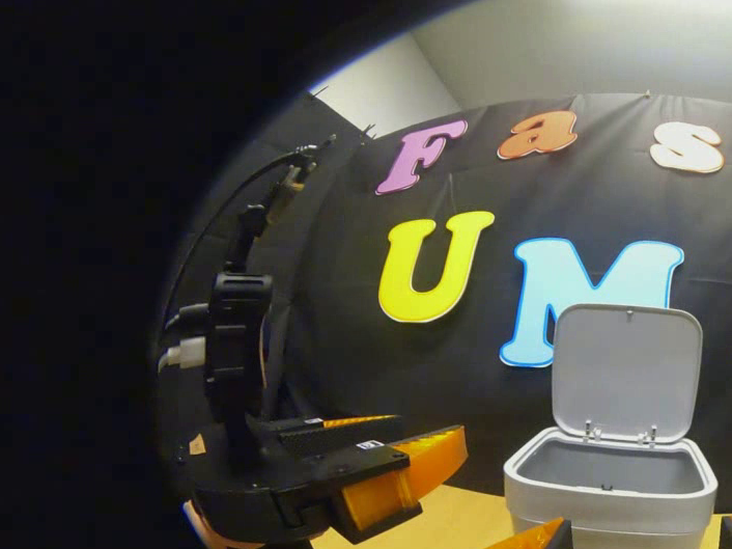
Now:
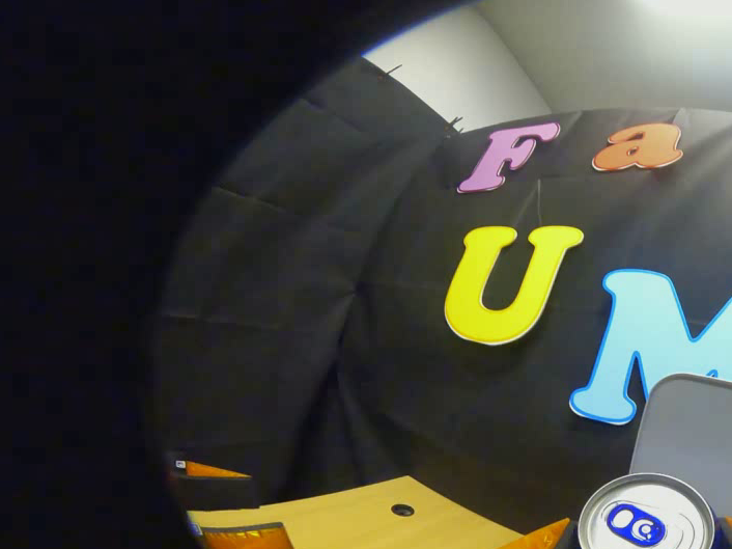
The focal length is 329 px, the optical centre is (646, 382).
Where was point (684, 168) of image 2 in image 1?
[579, 148]
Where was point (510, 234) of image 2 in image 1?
[430, 224]
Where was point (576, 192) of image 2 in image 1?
[485, 180]
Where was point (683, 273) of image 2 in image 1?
[582, 236]
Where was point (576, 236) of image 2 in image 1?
[488, 218]
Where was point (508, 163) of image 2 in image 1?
[421, 162]
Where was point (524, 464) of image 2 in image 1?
[472, 421]
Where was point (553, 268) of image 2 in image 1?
[470, 248]
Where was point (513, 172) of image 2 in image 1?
[426, 170]
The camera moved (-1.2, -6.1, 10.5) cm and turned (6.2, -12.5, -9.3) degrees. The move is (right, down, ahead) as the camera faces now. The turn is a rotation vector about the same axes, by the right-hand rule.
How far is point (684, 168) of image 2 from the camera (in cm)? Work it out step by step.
Match in image 1: (579, 148)
Lens distortion: too large to triangulate
Depth ≈ 56.3 cm
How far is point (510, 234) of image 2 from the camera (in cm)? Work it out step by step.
Match in image 1: (430, 224)
Lens distortion: too large to triangulate
Depth ≈ 59.6 cm
